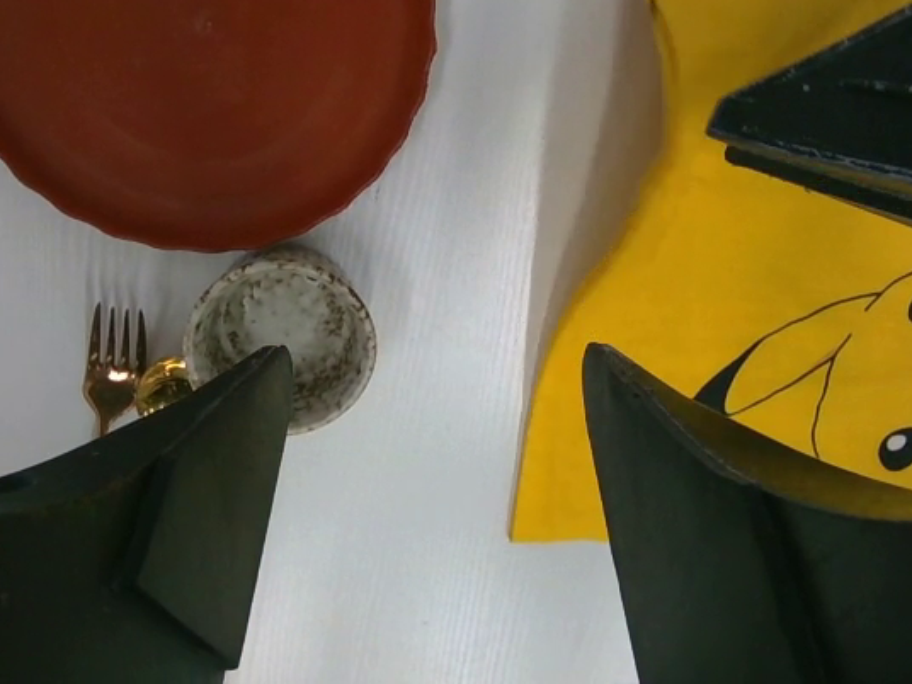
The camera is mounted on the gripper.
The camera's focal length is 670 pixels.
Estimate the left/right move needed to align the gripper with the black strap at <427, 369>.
Can't see any black strap
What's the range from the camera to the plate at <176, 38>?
0.253m
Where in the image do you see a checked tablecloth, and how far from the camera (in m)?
Not visible
